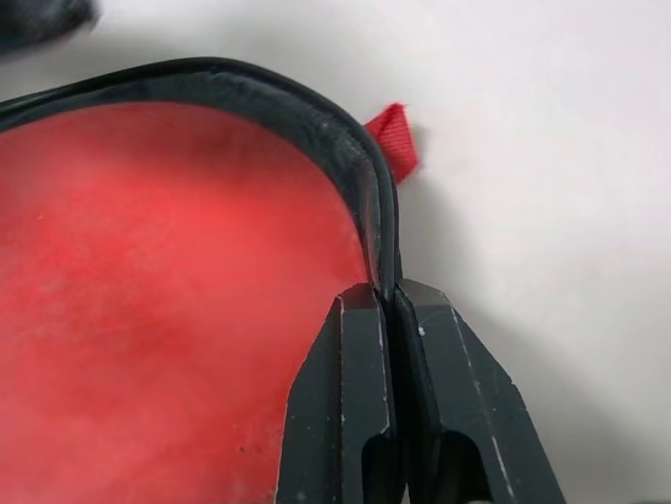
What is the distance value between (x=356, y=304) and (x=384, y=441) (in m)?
0.025

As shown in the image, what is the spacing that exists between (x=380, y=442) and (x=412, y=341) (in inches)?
0.64

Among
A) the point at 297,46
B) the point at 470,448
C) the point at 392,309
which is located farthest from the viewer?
the point at 297,46

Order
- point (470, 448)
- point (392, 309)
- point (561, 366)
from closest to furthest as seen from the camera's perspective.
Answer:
point (470, 448) < point (392, 309) < point (561, 366)

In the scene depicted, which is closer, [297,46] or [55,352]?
[55,352]

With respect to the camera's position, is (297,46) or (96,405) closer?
(96,405)

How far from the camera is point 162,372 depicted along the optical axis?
107mm

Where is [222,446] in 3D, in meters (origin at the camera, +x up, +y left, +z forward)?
(-0.039, 0.022, 0.095)

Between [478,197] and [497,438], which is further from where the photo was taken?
[478,197]

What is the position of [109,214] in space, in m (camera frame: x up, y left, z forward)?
(0.011, 0.064, 0.134)

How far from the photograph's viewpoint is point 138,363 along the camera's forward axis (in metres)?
0.109

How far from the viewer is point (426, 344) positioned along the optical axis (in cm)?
6.9

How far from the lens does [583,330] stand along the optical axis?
118 millimetres

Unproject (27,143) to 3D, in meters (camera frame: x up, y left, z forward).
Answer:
(0.035, 0.098, 0.149)

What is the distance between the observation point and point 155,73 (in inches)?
5.87

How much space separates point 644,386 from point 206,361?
0.327 ft

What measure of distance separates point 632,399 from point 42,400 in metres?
0.135

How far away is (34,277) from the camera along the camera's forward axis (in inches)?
5.02

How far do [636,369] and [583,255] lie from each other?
3.2cm

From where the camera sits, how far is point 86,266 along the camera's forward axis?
12.7 cm

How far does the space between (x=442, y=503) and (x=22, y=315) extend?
0.372ft

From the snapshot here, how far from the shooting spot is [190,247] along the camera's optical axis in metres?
0.123

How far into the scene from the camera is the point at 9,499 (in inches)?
3.85
